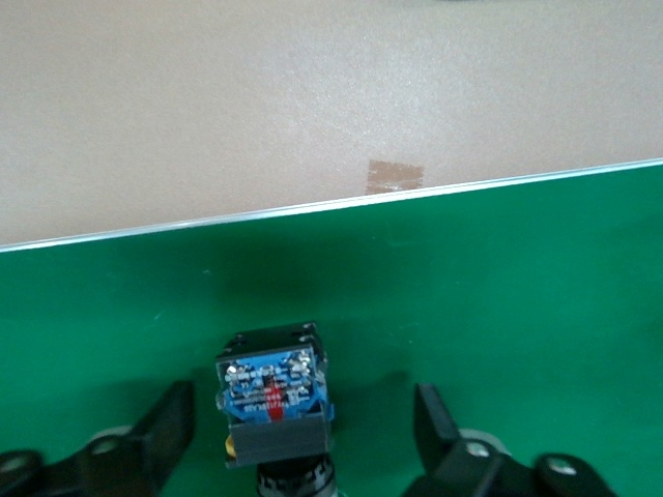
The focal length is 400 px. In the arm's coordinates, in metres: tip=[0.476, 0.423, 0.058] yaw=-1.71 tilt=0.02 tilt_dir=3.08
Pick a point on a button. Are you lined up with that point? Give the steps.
Button: at (275, 399)
Where the gripper would land: (307, 395)
Gap right in the image ≈ -0.008 m
Gap up in the image ≈ 0.020 m
Image right, in the arm's axes = (cos(yaw), sin(yaw)) = (cos(-1.71), sin(-1.71)) = (-0.139, -0.990)
Image up, in the arm's axes = (-sin(yaw), cos(yaw)) = (0.990, -0.139)
Move = gap right × image right + gap up × image up = -0.008 × (-0.139, -0.990) + 0.020 × (0.990, -0.139) = (0.021, 0.005) m
Target = tip + move = (0.476, 0.423) + (0.021, 0.005) = (0.497, 0.428) m
Distance to move = √(0.021² + 0.005²) = 0.022 m
Lined up (within 0.02 m)? 0.022 ≥ 0.02, so no
